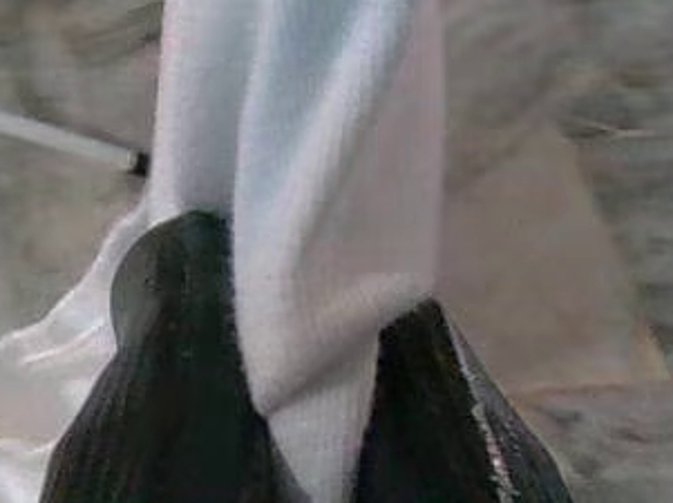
> How far do you reckon point 215,52 is from point 528,157 in cm? Digits only.
103.5
> How far do you reckon point 83,70 is from point 229,25 in cm? Digits only.
107.6
> How far do you reckon point 14,74 is from point 636,262 in cm? Digits only.
74.0
